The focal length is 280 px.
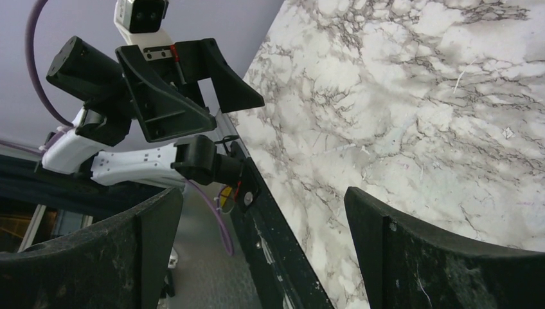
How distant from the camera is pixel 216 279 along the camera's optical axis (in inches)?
23.73

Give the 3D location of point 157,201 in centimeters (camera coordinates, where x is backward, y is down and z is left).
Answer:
(-11.9, 1.9, 5.0)

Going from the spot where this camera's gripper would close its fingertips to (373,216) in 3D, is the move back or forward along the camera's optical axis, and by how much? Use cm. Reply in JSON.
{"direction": "back", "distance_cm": 4.2}

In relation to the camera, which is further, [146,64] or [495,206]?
[146,64]

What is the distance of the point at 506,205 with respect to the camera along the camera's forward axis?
244mm

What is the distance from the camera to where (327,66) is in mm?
496

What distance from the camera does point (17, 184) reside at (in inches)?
30.36

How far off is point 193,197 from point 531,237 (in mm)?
759

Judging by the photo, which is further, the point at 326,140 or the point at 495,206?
the point at 326,140

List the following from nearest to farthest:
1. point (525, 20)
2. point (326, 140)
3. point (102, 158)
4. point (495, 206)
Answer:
point (495, 206), point (525, 20), point (326, 140), point (102, 158)

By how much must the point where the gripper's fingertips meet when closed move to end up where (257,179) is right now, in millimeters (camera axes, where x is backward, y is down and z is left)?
(-430, 30, 29)

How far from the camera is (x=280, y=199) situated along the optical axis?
1.650ft

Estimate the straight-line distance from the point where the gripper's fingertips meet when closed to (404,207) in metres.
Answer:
0.233

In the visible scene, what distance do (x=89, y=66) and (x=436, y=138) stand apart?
0.415 meters

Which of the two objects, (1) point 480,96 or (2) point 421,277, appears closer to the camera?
(2) point 421,277

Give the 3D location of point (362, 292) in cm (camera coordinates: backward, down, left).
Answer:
(-33.1, 16.3, -10.5)

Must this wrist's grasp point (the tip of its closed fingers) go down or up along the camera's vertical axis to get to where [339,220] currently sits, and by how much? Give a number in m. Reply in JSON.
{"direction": "down", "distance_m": 0.070}

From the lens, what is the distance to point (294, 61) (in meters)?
0.589

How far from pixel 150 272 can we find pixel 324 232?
32.2 cm

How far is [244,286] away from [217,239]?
16.1 centimetres

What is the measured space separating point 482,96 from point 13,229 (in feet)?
9.001

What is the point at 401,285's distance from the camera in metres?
0.085

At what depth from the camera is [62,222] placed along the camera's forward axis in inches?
83.30

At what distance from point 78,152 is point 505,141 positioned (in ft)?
1.981

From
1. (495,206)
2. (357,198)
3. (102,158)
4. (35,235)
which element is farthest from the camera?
(35,235)

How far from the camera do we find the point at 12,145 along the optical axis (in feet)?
2.211

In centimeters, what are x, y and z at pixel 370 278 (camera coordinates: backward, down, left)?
(-11.2, 4.9, -3.9)
